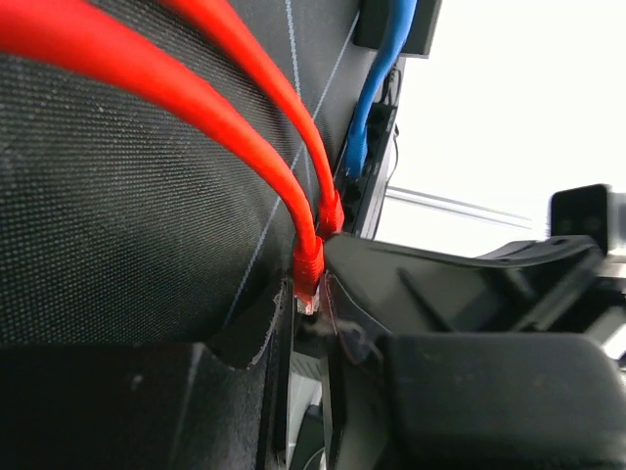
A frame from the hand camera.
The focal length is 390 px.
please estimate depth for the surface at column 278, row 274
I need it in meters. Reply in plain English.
From the lens, the surface at column 278, row 274 is about 0.143 meters away.
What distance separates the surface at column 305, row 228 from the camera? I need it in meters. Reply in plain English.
Looking through the camera, the surface at column 305, row 228 is about 0.118 meters away.
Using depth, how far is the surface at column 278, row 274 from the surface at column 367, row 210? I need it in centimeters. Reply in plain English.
distance from the surface at column 278, row 274 to the surface at column 367, row 210 is roughly 6.9 centimeters
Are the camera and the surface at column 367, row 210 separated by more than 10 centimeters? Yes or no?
yes
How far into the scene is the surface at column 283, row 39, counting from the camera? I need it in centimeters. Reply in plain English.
The z-distance from the camera to the surface at column 283, row 39 is 10.5 centimeters.
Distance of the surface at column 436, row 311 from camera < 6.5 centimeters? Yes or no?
no
